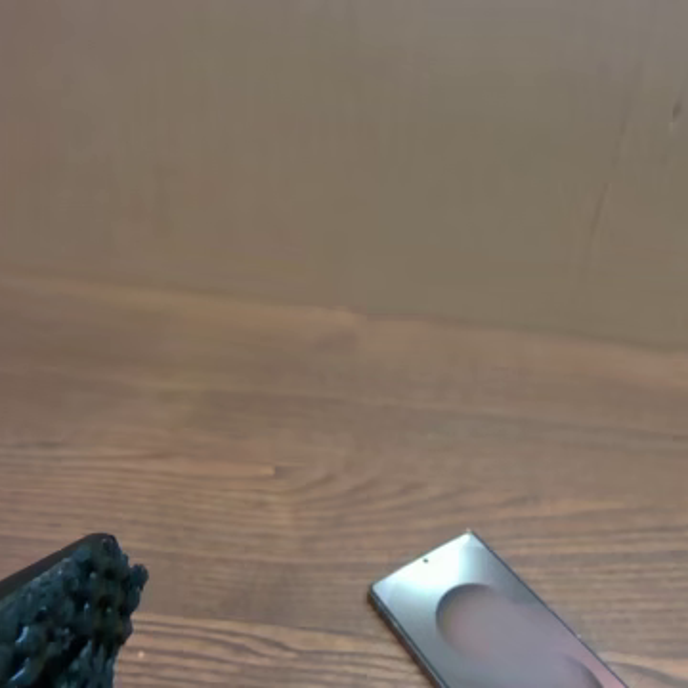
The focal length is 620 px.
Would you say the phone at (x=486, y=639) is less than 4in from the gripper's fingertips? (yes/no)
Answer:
No.
